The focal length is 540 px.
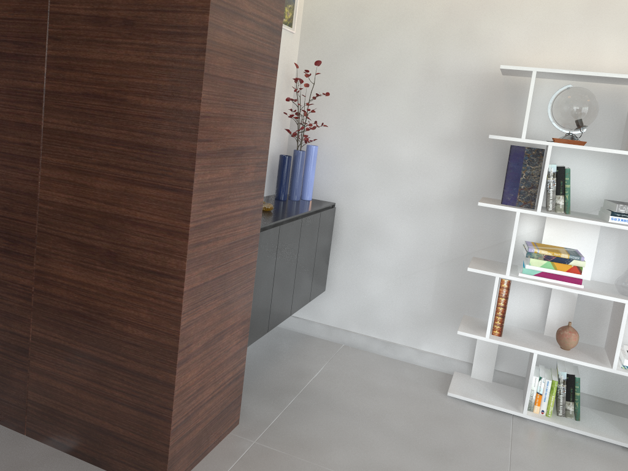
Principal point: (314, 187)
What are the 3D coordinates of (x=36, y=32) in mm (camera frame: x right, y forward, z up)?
(-1053, 2055, 588)

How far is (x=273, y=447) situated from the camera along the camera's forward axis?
2366mm

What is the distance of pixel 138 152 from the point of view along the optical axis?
192cm

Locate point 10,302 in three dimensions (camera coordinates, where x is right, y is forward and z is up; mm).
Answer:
(-1240, 2215, -472)

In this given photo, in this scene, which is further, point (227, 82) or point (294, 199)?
point (294, 199)

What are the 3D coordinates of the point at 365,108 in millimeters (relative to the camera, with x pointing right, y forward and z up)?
(323, 3371, 491)

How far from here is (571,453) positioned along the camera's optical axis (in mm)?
2598

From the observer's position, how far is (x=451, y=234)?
3235 millimetres

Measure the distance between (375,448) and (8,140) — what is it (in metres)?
2.05

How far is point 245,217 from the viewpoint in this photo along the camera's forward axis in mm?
2243

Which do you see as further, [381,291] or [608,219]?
[381,291]

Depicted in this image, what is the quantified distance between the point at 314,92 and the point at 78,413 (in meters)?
2.23

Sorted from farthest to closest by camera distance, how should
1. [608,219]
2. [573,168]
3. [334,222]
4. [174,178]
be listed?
[334,222], [573,168], [608,219], [174,178]

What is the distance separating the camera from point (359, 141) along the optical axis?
340 cm

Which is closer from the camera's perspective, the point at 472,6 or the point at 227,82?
the point at 227,82

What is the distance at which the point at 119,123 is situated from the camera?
194cm

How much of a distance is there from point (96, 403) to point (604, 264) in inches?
102

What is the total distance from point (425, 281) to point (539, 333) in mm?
693

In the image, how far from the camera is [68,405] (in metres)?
2.14

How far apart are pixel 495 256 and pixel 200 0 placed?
223 centimetres

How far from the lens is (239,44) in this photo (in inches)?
78.0

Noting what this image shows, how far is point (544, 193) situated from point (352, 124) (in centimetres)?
119

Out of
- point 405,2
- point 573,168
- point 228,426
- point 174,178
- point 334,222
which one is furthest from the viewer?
point 334,222
